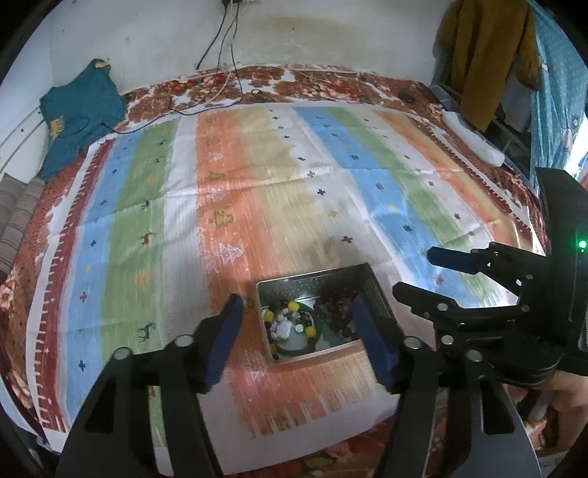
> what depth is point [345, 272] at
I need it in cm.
The camera is 26.4 centimetres from point [345, 272].
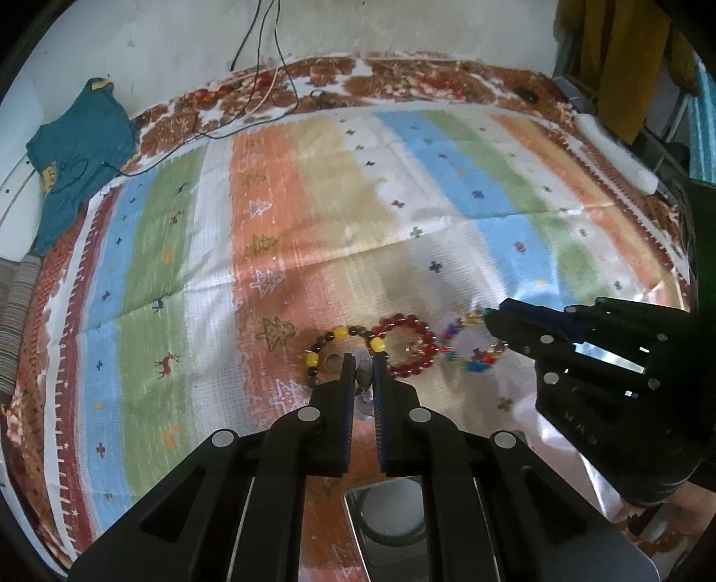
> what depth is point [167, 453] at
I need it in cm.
The camera is 18.7 centimetres from point [167, 453].
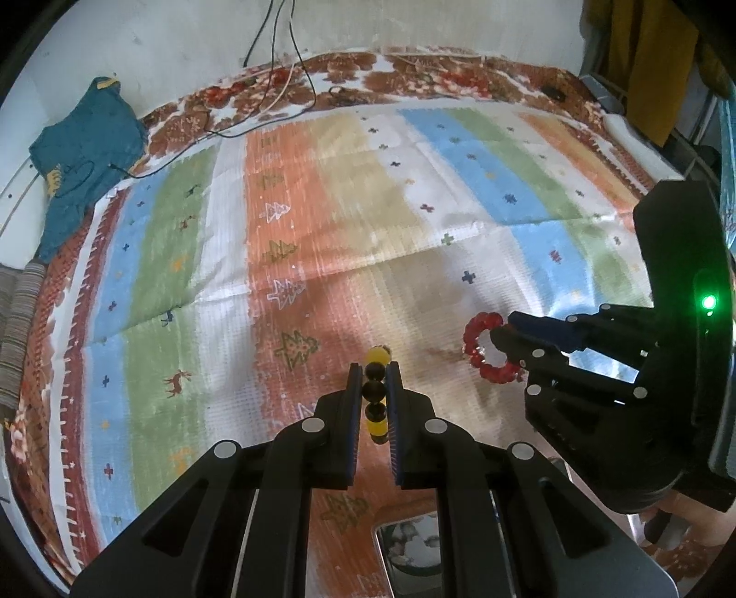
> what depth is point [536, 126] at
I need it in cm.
The camera is 52.6 centimetres from point [536, 126].
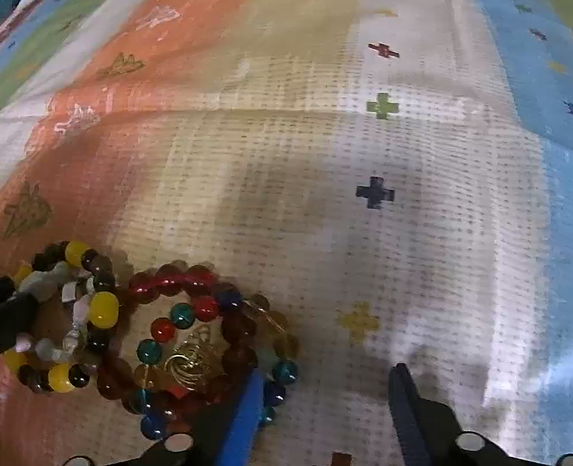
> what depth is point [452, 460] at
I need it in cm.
The camera is 6.1 centimetres from point [452, 460].
